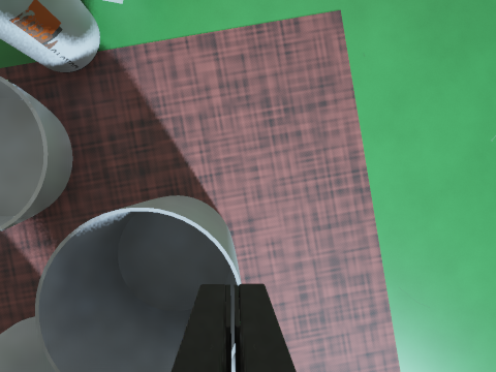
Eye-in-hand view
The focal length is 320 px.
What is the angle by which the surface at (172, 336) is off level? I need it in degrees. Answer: 89
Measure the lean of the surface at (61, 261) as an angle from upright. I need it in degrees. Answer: 0
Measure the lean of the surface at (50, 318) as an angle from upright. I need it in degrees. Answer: 0
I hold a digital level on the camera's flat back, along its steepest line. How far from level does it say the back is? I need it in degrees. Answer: 5
